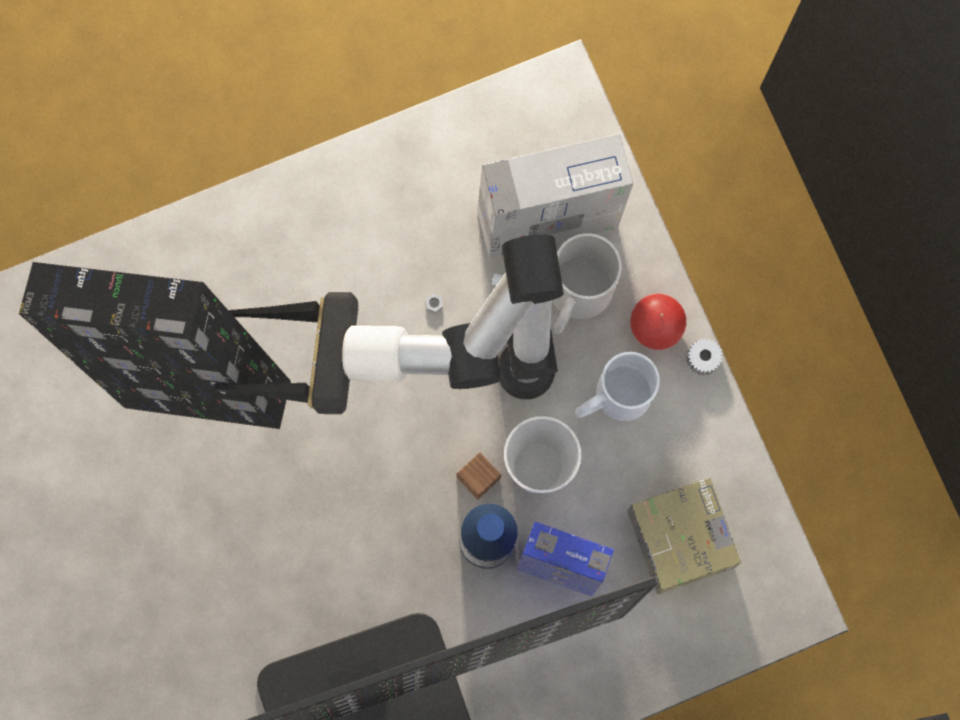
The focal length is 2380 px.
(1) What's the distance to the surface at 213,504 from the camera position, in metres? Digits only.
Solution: 2.77
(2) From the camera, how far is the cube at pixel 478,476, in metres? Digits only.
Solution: 2.75
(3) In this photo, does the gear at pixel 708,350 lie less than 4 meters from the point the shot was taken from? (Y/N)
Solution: Y
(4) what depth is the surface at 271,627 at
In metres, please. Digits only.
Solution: 2.75
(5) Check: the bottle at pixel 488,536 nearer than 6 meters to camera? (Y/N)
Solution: Y
